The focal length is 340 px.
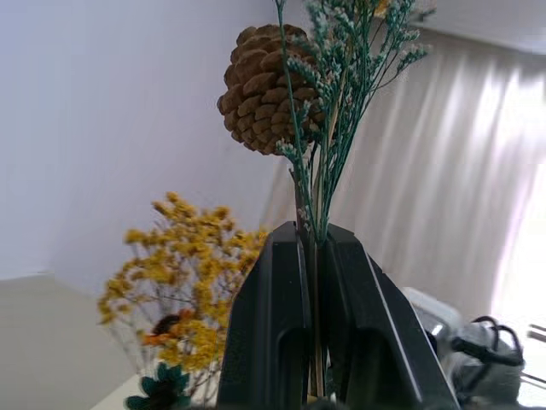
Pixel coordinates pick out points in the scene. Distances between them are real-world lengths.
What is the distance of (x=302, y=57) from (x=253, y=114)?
22 mm

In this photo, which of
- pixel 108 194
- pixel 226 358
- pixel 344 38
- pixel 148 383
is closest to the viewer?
pixel 226 358

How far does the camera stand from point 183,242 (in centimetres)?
25.5

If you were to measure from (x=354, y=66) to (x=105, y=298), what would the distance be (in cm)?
26.9

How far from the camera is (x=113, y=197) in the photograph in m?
0.853

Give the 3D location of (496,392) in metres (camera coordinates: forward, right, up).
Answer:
(0.302, 0.203, -0.168)

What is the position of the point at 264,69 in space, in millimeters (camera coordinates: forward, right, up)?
(99, -3, 41)

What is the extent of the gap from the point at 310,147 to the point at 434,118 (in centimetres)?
143.8

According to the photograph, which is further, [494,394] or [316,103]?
[494,394]

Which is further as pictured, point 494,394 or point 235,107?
point 494,394

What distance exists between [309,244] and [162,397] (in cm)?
22.0

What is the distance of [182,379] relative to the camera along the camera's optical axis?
0.241 metres

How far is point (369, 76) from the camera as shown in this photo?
0.280ft

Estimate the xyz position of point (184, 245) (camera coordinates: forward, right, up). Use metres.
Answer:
(0.255, -0.067, -0.029)

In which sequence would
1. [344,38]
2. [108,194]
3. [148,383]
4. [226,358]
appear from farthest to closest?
[108,194] → [148,383] → [344,38] → [226,358]

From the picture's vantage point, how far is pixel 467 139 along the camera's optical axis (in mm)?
1308

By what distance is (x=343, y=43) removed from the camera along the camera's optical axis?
85mm

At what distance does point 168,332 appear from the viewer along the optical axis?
23.9 cm

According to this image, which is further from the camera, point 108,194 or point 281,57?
point 108,194

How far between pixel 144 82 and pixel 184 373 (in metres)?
0.768

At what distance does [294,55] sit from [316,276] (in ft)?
0.192

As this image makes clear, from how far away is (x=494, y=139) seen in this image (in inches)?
50.87

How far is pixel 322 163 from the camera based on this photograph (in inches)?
3.41
